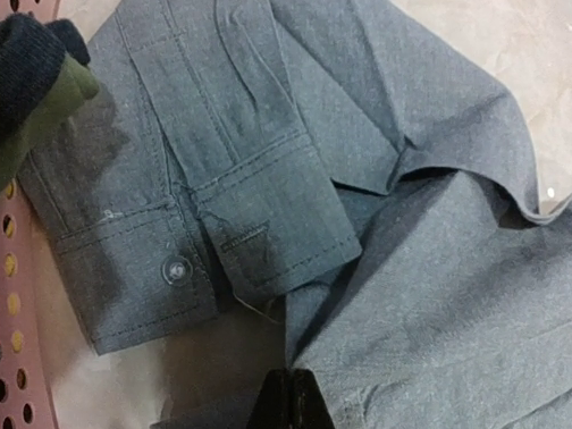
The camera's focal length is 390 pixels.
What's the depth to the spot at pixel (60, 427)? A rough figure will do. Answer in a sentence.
From where the picture was taken, the spot at pixel (60, 427) is about 137 mm away.
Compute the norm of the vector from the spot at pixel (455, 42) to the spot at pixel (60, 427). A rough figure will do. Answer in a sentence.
Taking depth into account, the spot at pixel (455, 42) and the spot at pixel (60, 427) are 260 mm apart.
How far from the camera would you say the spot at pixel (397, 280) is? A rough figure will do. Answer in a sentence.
The distance from the camera to the spot at pixel (397, 280) is 138 mm.
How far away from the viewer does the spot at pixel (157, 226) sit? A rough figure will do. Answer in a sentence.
Measured from the camera, the spot at pixel (157, 226) is 142 mm away.
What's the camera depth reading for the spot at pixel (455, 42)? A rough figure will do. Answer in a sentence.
From the viewpoint of this photo, the spot at pixel (455, 42) is 163 mm away.
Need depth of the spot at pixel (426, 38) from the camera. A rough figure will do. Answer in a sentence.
In this image, the depth of the spot at pixel (426, 38) is roughly 155 mm.
